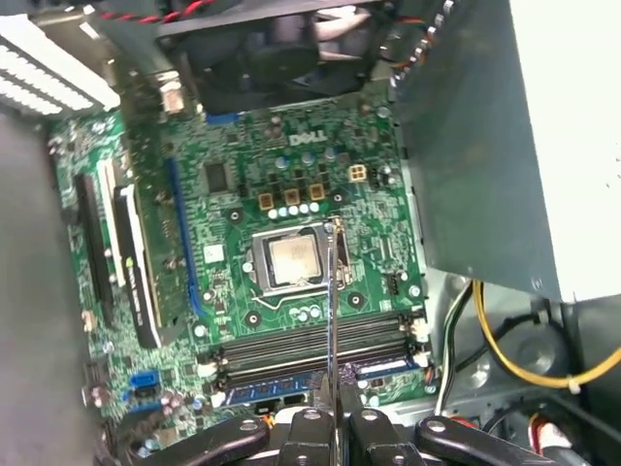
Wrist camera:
Q: The surface at (212, 171) closer than 70 cm to the lens? True or false?
A: true
Q: Please tell me the depth of the surface at (534, 416) as seen from the camera. Give it in centimeters.
A: 24.7 cm
Q: Where along the depth axis is the surface at (367, 226), counting from the camera? Give it in centimeters.
A: 28.0 cm
Q: Tell me the distance from the viewpoint to the surface at (380, 20). Give it in centimeters.
A: 15.6 cm
Q: How far is the surface at (144, 42) to the surface at (212, 171)? Give it in centimeters.
A: 9.5 cm
Q: Is the surface at (482, 134) or the surface at (449, 271) the nearer one?
A: the surface at (482, 134)
Q: How far is the surface at (144, 42) from me, looking through this camera? Give it in centimeters.
A: 19.8 cm
